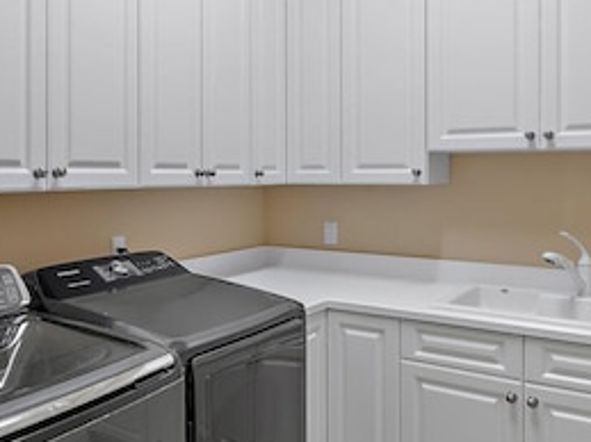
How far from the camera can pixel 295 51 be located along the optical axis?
300cm

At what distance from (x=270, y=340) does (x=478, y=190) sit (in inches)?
54.6

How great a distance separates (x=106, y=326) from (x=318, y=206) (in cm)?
181

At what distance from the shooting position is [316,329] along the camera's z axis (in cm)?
253

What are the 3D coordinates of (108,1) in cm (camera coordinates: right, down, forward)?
(-61, -72, 196)

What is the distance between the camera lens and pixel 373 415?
2.53m

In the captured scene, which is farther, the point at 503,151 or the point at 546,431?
the point at 503,151

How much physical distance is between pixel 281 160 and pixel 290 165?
0.06 m

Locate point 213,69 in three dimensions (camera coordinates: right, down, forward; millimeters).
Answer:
(-340, -619, 2509)

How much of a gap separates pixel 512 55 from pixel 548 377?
1.19 meters

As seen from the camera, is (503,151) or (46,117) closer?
(46,117)

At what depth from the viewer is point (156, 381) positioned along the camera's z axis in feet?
4.86

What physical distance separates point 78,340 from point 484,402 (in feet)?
4.72

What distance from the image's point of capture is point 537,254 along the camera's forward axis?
2.80 metres

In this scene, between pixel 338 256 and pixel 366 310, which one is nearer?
pixel 366 310

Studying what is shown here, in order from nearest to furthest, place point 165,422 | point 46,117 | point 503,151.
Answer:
point 165,422 → point 46,117 → point 503,151

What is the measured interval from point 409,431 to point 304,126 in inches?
55.4

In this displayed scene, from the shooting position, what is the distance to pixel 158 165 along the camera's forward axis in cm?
224

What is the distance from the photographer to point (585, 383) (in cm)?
214

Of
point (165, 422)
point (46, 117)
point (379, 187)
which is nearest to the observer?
point (165, 422)

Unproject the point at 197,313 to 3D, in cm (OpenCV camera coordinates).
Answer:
(-30, 27, 191)

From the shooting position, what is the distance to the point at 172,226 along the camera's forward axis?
2802 mm

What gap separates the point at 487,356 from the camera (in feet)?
7.53
